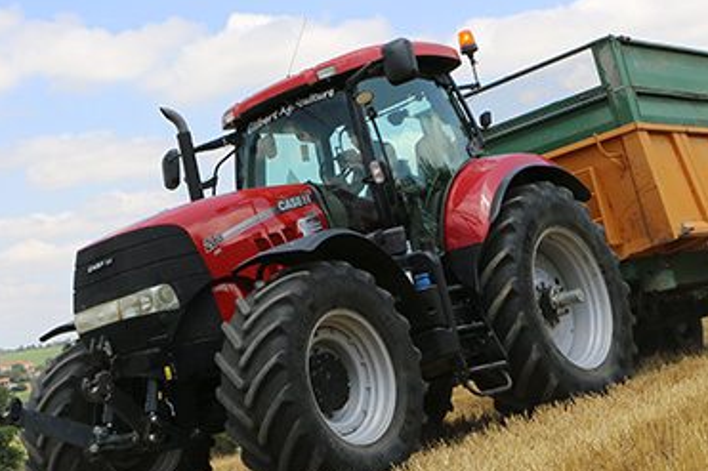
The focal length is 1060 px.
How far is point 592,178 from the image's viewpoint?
855 cm

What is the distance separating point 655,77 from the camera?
8.91 metres

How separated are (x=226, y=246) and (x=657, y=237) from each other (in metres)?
3.95

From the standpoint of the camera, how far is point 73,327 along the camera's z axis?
19.2ft

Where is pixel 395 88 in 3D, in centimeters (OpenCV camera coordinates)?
(27, -95, 683)

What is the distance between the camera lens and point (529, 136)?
9050mm

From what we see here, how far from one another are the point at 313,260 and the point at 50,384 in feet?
5.81

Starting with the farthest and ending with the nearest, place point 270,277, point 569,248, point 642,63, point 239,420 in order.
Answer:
point 642,63 > point 569,248 > point 270,277 > point 239,420

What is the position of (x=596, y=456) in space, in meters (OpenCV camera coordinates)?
(0.84, 0.76, 3.90)

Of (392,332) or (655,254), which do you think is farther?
(655,254)

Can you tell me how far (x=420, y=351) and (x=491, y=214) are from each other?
103 cm

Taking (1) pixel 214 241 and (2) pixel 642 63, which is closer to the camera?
(1) pixel 214 241

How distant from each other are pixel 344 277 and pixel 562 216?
7.54ft

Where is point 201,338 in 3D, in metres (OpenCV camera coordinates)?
(-0.78, 0.52, 5.38)

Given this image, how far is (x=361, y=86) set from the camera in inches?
257

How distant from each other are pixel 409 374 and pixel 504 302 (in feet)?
3.67

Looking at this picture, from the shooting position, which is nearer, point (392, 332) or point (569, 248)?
point (392, 332)

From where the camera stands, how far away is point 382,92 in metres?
6.68

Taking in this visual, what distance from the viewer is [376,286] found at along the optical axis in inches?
217

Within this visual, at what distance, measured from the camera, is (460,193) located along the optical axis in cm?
676

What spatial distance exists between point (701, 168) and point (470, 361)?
136 inches

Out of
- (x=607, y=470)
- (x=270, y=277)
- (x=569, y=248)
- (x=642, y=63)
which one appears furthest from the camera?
(x=642, y=63)

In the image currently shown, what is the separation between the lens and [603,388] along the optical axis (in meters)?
6.97
